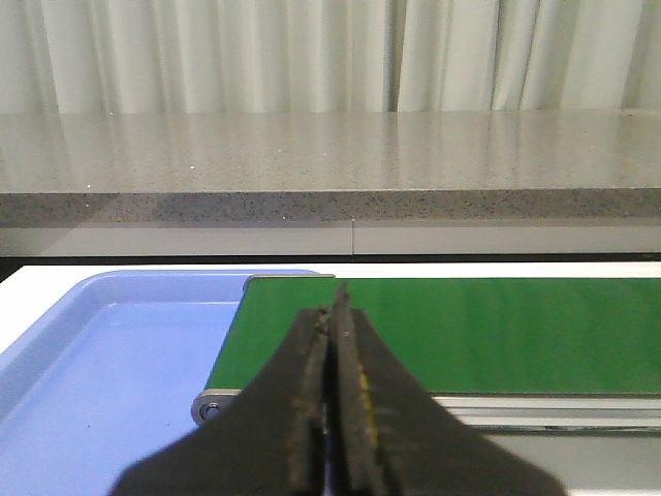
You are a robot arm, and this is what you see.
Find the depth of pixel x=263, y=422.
about 0.069m
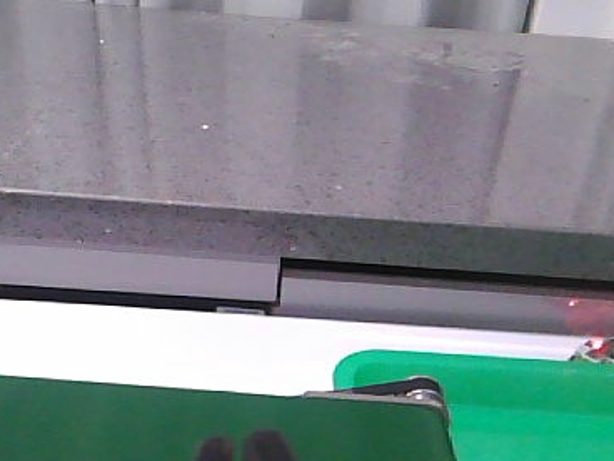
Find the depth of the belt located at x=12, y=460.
about 0.382m
